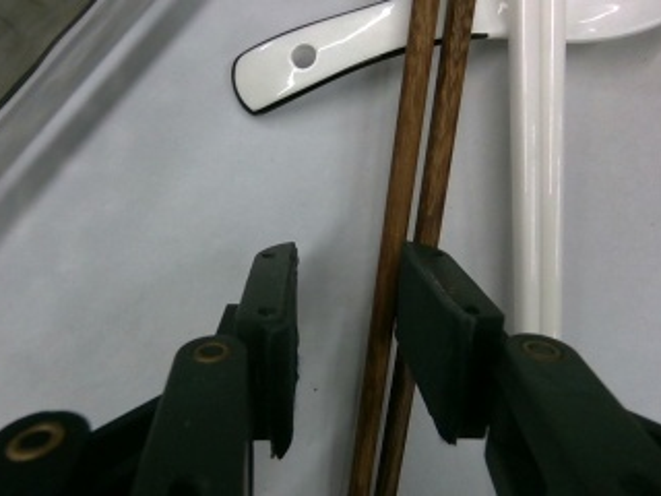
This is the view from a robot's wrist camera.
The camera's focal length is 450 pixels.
From the white chopsticks seen at (x=538, y=156) to the brown chopsticks seen at (x=399, y=205) it is 4.7 centimetres.
From the white spoon seen at (x=329, y=56) to pixel (x=288, y=176) it is 3.3 centimetres.
From pixel (x=242, y=94) to pixel (x=376, y=377) it is 8.4 centimetres.
From pixel (x=304, y=182) to pixel (x=248, y=242) it is 2.3 centimetres.
